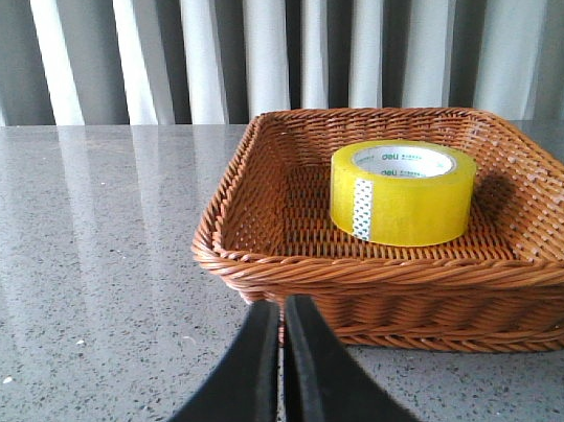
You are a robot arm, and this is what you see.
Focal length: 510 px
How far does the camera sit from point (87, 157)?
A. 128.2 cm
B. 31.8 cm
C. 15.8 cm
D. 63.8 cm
D
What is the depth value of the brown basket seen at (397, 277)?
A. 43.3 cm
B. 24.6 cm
B
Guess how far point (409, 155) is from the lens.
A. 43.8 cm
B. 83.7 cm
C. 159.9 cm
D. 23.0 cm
A
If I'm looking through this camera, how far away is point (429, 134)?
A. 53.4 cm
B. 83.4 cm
A
